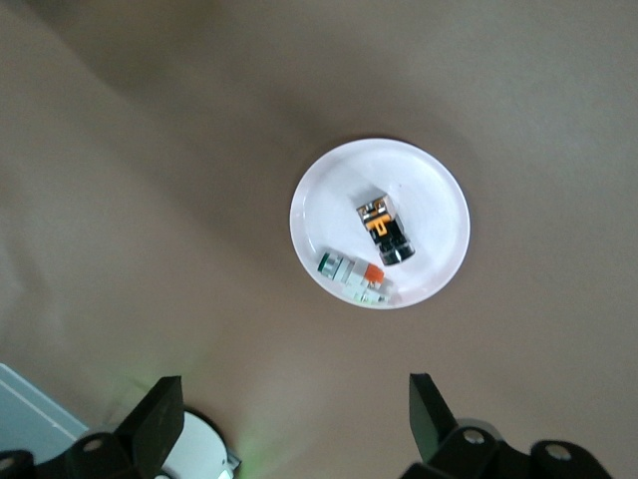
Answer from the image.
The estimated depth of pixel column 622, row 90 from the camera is 0.31 meters.
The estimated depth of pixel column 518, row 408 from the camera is 0.45 meters.
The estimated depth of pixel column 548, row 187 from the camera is 0.35 meters.
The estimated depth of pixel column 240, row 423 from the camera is 0.58 meters.
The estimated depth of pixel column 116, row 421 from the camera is 0.67 meters.
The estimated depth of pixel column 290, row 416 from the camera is 0.55 meters.
